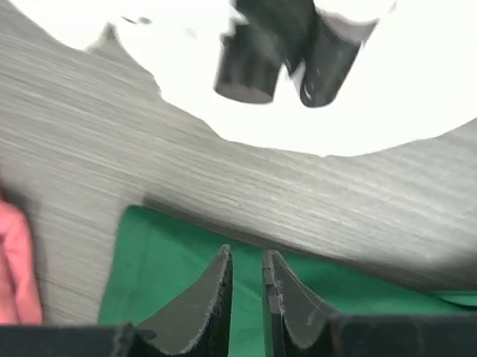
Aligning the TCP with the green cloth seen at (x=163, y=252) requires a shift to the left.
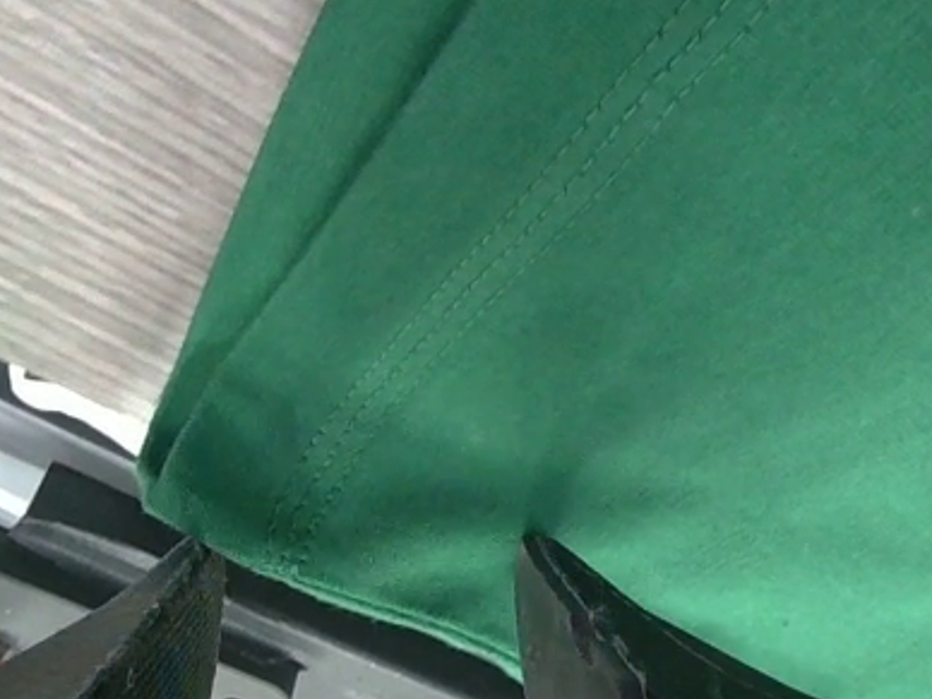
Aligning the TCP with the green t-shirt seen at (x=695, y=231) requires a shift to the right.
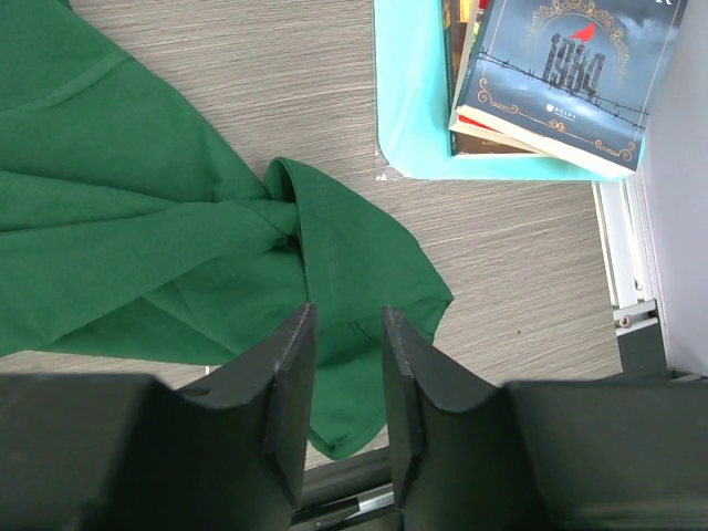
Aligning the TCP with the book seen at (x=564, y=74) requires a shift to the right.
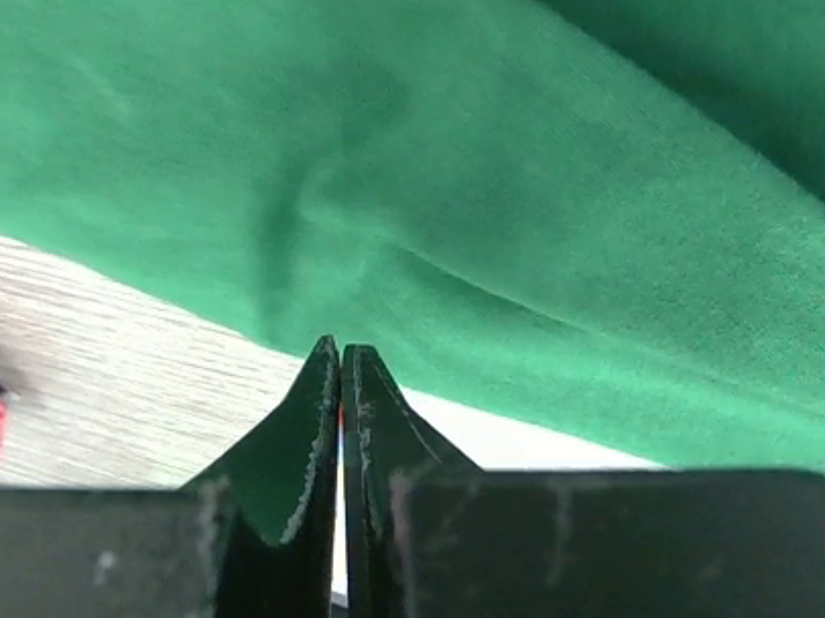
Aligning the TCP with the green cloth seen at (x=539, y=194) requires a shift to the right.
